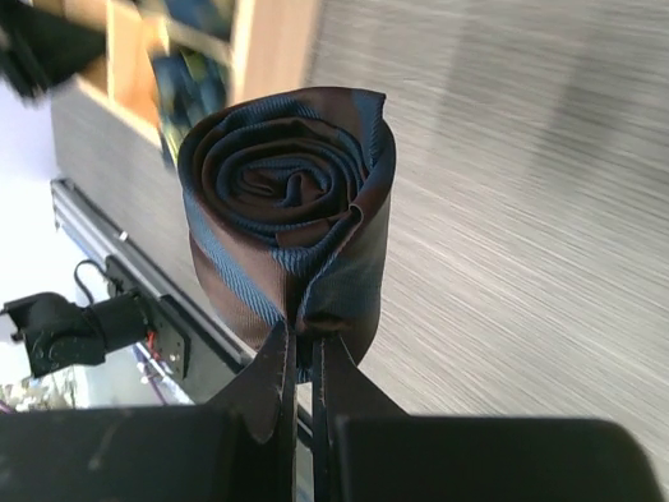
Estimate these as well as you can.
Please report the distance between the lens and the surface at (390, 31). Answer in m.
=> Approx. 0.276 metres.
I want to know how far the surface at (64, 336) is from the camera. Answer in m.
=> Approx. 0.518 metres.
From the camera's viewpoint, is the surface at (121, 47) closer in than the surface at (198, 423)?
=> No.
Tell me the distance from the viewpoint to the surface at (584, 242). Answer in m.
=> Approx. 0.231 metres.
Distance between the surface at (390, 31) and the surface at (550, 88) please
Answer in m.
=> Approx. 0.095 metres.
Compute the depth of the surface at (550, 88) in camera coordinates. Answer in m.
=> Approx. 0.226 metres.
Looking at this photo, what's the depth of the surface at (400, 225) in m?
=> Approx. 0.303 metres.
